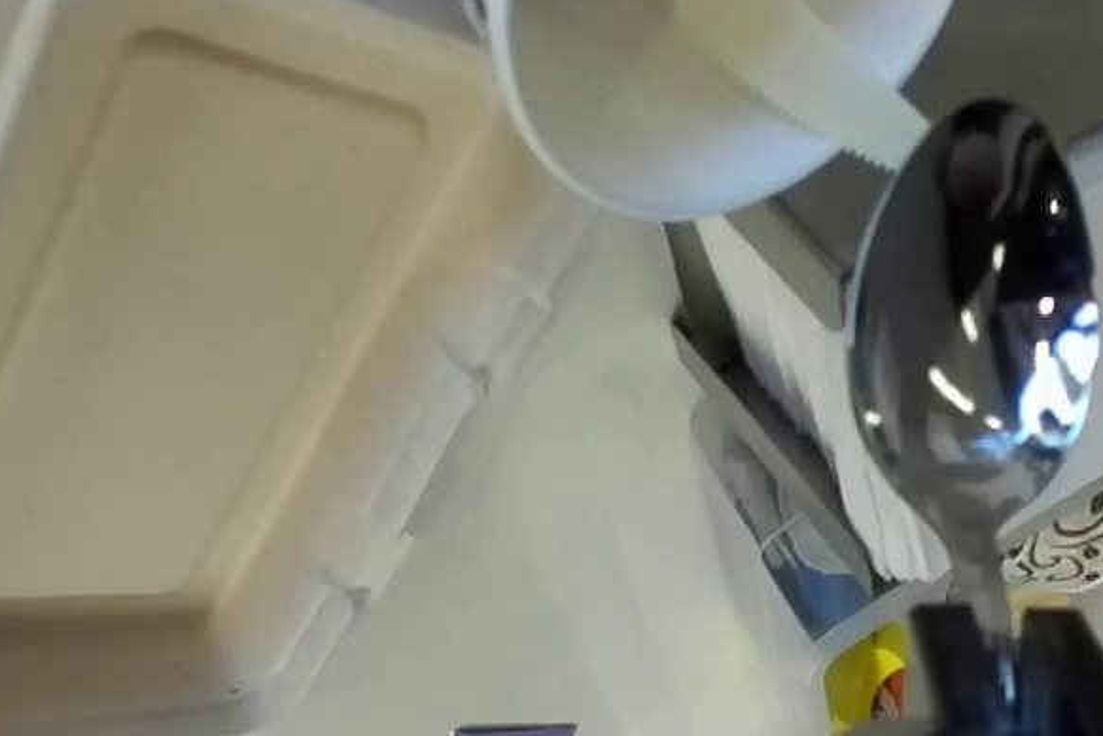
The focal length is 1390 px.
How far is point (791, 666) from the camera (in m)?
0.68
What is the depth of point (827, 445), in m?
0.39
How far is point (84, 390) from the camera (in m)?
0.34
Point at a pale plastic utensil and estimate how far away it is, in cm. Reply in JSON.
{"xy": [784, 55], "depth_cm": 24.8}
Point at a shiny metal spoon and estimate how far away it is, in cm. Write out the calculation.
Location: (971, 318)
Edge pixels: (846, 341), (1100, 341)
Apparent size = 1100 - 846 = 254 px
Actual size ≈ 3.3 cm
Depth = focal length · actual size / apparent size = 1390 · 3.3 / 254 = 18.1 cm
